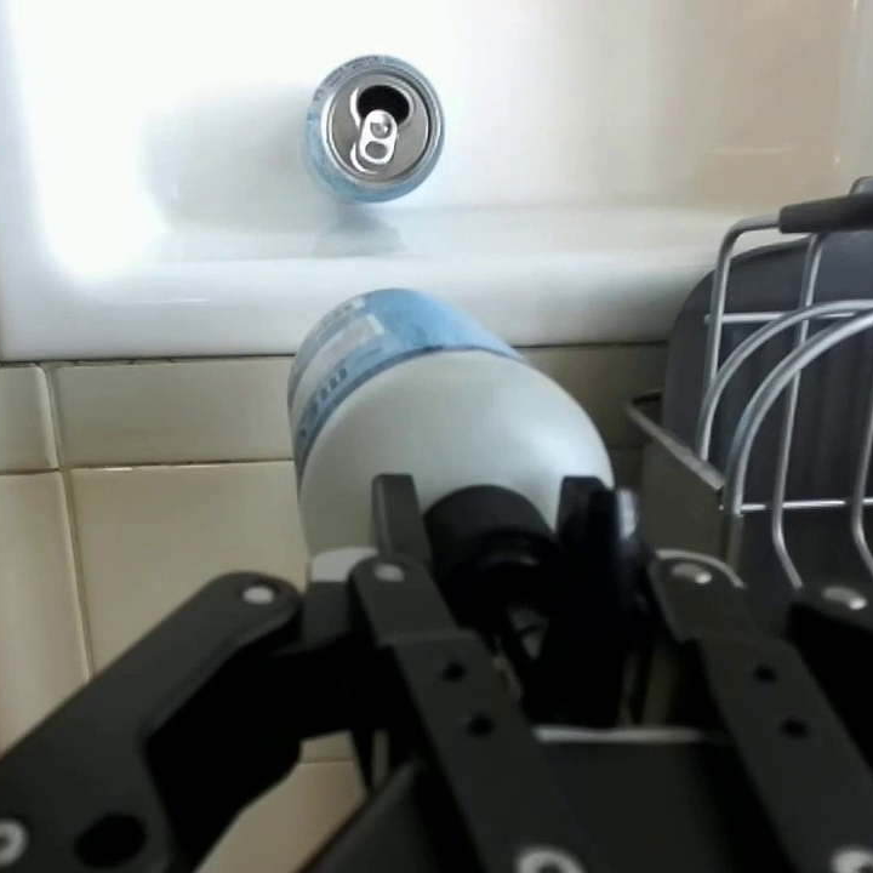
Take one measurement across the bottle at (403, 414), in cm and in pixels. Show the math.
Real span ≈ 6.2 cm
Edges: (292, 427), (570, 397)
Apparent span = √((570 − 292)² + (427 − 397)²) = 280 px
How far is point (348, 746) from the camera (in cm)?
42.0
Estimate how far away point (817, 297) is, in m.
0.307
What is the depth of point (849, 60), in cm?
51.0
